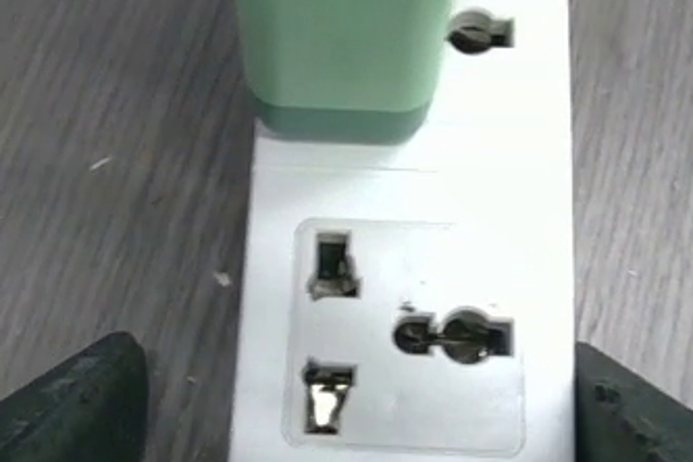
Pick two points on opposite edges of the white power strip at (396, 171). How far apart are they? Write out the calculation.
Actual size ≈ 4.6 cm
Edge pixels: (254, 171), (571, 171)
Size in pixels = 571 - 254 = 317 px
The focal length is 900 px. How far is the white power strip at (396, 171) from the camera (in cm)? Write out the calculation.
Depth = focal length × actual size / size in pixels = 900 × 4.6 / 317 = 13.1 cm
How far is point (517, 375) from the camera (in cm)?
12.4
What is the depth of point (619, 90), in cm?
17.3
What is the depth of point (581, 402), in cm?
12.5
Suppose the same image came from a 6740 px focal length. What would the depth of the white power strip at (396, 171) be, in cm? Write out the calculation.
Depth = focal length × actual size / size in pixels = 6740 × 4.6 / 317 = 97.8 cm
